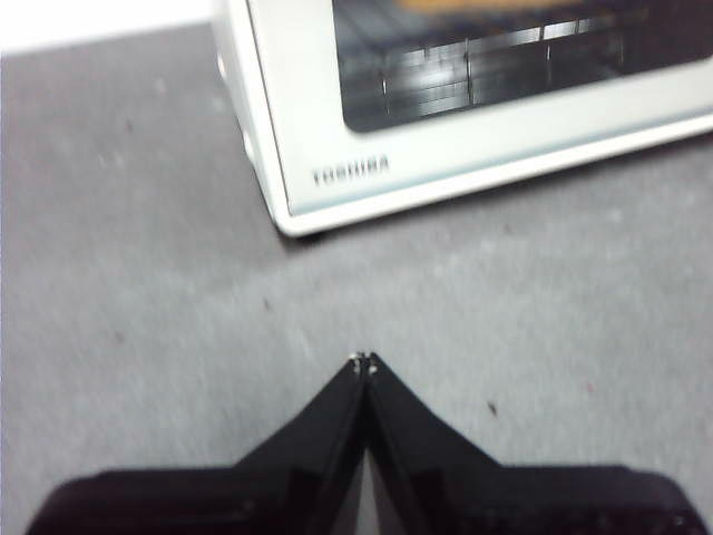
point (x=480, y=404) camera range (millimetres): 213
Euclidean distance point (x=447, y=123) to the grey table at (x=168, y=278) (millimetres): 174
the grey table at (x=168, y=278) z distance from camera (millimetres): 286
